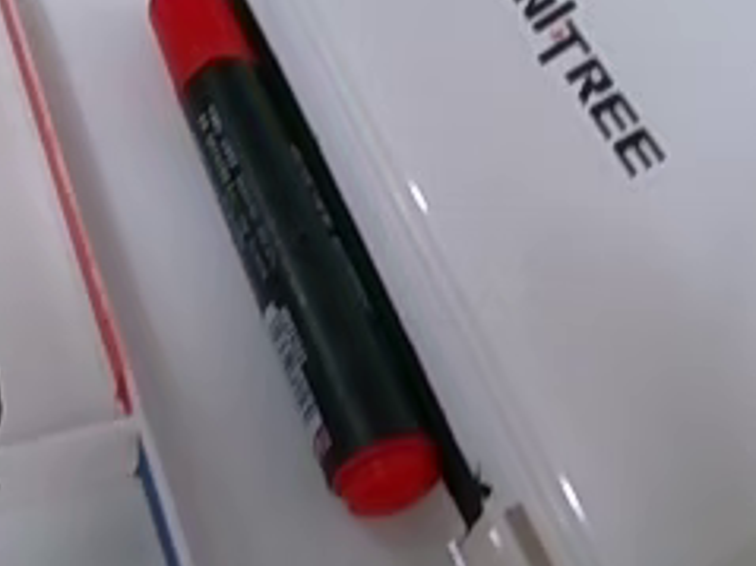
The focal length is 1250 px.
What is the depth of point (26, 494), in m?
0.190
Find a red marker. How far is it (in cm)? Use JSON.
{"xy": [381, 460], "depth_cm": 18.2}
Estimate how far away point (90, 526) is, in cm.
19.0
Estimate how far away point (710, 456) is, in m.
0.163
